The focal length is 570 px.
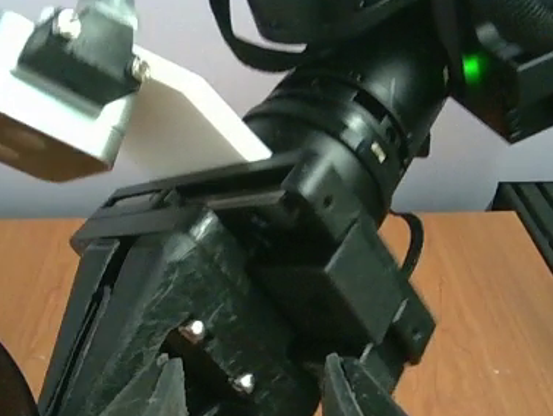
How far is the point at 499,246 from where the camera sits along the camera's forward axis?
63.4cm

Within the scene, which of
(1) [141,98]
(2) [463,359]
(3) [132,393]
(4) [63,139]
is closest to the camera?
(3) [132,393]

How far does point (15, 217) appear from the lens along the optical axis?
735 mm

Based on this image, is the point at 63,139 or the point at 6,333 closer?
the point at 63,139

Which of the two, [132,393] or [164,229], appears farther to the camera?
[164,229]

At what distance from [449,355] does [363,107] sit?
38.3 cm

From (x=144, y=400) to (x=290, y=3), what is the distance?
135mm

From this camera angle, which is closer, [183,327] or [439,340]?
[183,327]

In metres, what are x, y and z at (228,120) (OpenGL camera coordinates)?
(-0.013, 0.023, -0.151)

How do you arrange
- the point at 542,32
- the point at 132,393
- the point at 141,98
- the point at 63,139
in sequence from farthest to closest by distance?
the point at 542,32 → the point at 141,98 → the point at 63,139 → the point at 132,393

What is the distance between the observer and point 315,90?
7.44 inches

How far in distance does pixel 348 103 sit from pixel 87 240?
3.69 inches

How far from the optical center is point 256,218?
5.49 inches

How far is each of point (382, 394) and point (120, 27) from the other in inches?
3.81

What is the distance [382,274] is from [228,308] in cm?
3.9

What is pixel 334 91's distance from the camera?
7.37 inches

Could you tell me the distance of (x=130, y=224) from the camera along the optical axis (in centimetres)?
16.2

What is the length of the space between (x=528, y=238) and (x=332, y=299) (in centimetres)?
57.3

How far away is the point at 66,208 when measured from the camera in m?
0.724

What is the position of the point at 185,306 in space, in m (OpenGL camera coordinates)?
(-0.022, -0.024, -0.137)

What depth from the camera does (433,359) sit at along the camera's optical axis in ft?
1.678

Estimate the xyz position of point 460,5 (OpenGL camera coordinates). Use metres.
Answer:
(0.061, 0.068, -0.191)

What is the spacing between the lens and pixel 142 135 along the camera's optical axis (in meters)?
0.162
